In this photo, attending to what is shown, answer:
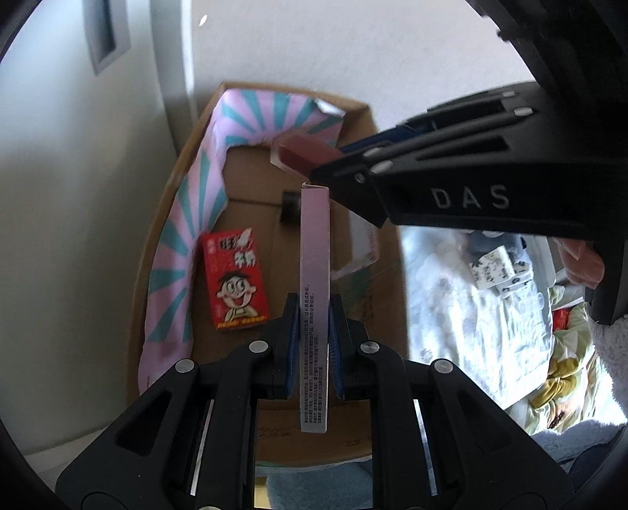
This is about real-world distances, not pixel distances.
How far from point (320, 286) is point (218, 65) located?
29.4 cm

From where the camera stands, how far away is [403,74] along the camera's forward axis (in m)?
0.232

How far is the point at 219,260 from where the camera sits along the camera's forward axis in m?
0.216

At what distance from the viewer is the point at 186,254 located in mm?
186

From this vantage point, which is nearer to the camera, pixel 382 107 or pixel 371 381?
pixel 371 381

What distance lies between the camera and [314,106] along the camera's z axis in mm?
254

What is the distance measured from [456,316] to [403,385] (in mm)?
276

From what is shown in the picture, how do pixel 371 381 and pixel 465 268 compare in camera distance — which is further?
pixel 465 268

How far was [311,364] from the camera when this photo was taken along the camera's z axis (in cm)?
10.1

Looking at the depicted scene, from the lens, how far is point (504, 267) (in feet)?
0.878

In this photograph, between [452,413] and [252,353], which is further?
[252,353]

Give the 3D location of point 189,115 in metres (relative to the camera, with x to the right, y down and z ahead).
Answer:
(-0.166, -0.178, 0.258)

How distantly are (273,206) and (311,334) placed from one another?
20.0cm

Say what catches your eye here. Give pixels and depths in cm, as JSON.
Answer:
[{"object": "red drink carton", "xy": [236, 281], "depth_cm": 21.4}, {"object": "cardboard box", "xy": [356, 123], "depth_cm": 26.3}, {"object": "pale flowered cloth", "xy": [479, 326], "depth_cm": 27.0}]

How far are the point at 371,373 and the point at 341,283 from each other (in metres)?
0.155

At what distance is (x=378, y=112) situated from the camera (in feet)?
0.948

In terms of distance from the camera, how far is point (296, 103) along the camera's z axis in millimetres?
251

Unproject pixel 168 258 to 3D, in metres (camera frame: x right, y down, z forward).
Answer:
(-0.106, 0.007, 0.155)
